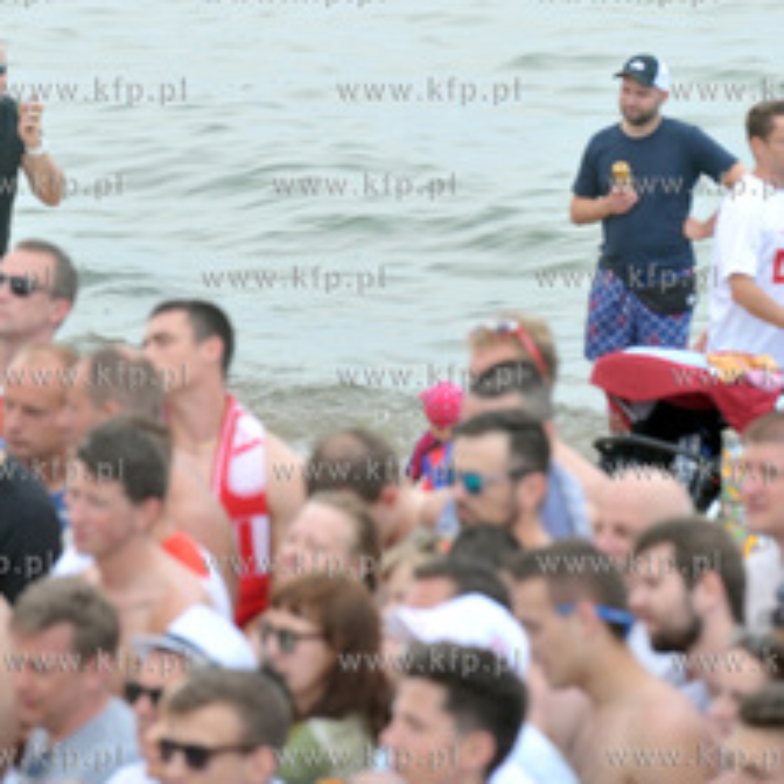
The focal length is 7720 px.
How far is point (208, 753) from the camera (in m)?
12.463
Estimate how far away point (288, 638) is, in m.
15.475
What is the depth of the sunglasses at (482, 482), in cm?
1590.0
